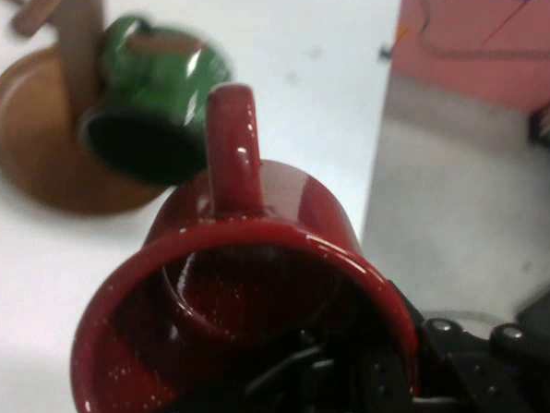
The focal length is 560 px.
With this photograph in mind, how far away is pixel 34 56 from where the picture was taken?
0.442 metres

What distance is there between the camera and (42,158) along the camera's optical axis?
16.59 inches

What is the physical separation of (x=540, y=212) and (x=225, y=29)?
1026 mm

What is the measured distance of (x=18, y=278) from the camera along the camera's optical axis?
0.399m

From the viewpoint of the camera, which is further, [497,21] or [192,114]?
[497,21]

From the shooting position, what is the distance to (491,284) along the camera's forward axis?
118.6 cm

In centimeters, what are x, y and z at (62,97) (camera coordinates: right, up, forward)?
(-16.5, 8.5, 44.0)

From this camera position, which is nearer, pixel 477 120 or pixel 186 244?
pixel 186 244

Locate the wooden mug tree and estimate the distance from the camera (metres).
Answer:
[70,127], 0.419 metres

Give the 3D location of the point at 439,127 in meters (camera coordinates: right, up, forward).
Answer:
(0.378, 0.180, 1.282)

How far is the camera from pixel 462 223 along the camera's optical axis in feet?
3.996

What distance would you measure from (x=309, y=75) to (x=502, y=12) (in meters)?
0.707

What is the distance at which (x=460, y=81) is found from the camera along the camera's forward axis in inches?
50.34

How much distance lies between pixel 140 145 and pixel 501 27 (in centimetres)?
95.6

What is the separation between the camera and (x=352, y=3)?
56.6 centimetres

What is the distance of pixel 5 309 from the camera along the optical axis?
39.1 centimetres

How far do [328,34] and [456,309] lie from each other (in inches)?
30.52

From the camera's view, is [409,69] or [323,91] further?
[409,69]
